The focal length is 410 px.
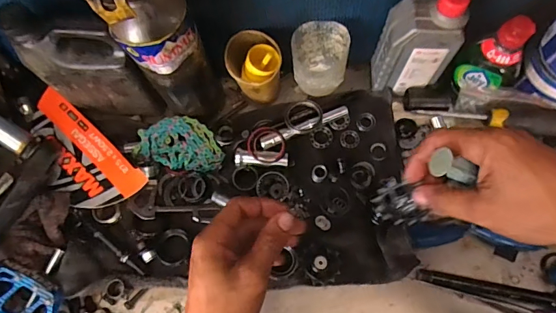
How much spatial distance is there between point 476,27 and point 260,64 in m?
0.275

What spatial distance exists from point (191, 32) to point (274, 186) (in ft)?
0.726

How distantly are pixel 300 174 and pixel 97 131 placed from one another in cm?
28.1

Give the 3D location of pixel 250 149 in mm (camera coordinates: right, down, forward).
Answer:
(-35, -9, 543)

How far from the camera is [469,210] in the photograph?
12.30 inches

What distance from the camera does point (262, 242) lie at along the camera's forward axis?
0.345 m

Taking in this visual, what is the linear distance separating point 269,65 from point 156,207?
0.231m

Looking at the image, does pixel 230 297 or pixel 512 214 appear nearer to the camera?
pixel 512 214

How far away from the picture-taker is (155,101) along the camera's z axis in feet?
1.788

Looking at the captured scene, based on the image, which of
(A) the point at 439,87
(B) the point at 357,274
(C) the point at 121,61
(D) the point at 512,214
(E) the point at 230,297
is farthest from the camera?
(A) the point at 439,87

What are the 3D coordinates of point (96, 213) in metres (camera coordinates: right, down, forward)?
(-0.238, 0.075, 0.542)

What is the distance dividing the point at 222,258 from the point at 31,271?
29.4 cm

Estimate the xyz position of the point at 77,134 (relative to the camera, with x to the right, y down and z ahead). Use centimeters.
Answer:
(-27.0, -2.9, 55.9)

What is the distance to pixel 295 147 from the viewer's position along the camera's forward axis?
22.12 inches

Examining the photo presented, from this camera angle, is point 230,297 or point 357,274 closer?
point 230,297

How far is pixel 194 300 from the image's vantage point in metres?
0.334

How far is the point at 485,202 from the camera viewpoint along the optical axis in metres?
0.304

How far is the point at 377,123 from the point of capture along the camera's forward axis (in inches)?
22.44

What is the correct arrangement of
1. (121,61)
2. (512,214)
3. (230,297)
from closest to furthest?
(512,214) → (230,297) → (121,61)

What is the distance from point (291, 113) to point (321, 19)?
12.5 centimetres

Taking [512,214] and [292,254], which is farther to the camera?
[292,254]

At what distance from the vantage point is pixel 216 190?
1.782 ft

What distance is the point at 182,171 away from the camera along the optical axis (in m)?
0.563
